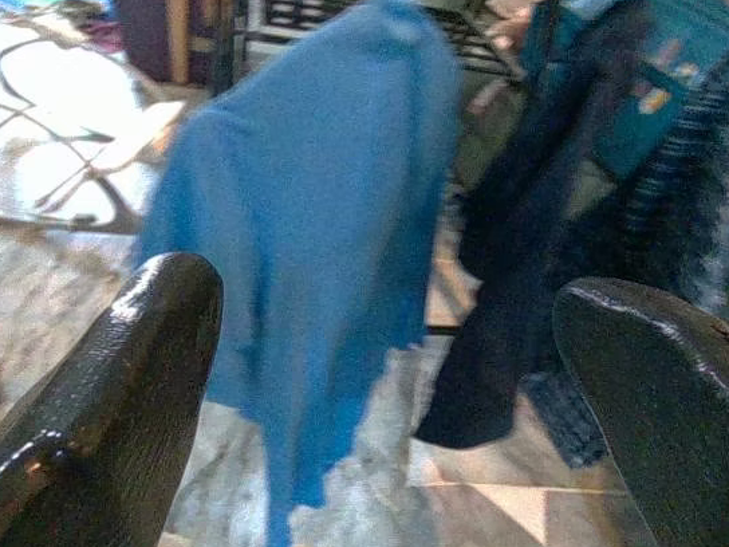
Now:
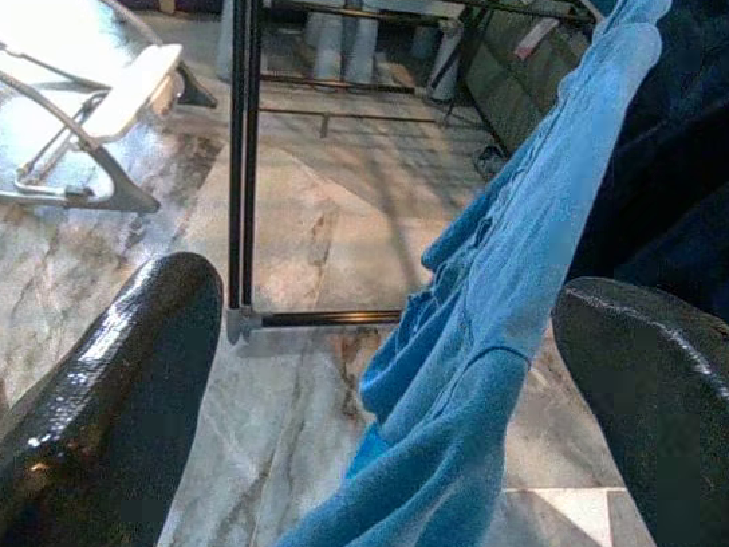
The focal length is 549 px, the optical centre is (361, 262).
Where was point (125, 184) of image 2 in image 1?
[125, 211]
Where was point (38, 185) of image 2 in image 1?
[51, 213]
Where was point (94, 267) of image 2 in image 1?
[91, 280]
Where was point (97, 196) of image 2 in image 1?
[100, 221]
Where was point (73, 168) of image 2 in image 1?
[82, 200]
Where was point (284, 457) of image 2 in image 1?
[241, 442]
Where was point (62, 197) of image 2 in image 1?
[70, 222]
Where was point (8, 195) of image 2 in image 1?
[25, 220]
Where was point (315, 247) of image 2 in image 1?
hidden
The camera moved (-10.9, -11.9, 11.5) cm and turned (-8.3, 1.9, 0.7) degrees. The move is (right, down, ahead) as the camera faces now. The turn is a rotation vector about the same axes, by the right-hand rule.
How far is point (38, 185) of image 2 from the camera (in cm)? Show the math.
Match in image 1: (51, 213)
Lens distortion: small
Corrected for the turn = (51, 213) rotated by (8.3, -1.9, -0.7) degrees = (18, 134)
Shift in y = 134 - 185 = -51 px
Pixels from centre = 134 - 262 = -128 px
Depth = (focal length · move down - pixels from centre · move ahead) / shift = (549 · (-11.9) - (-128) · 11.5) / (-51) = (-6533.1 - (-1472)) / (-51) = -5061.1 / (-51) = 99.2 cm
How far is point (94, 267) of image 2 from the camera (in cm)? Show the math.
Match in image 1: (91, 280)
Lens distortion: small
Corrected for the turn = (91, 280) rotated by (8.3, -1.9, -0.7) degrees = (66, 203)
Shift in y = 203 - 267 = -64 px
Pixels from centre = 203 - 262 = -59 px
Depth = (focal length · move down - pixels from centre · move ahead) / shift = (549 · (-11.9) - (-59) · 11.5) / (-64) = (-6533.1 - (-678.5)) / (-64) = -5854.6 / (-64) = 91.5 cm
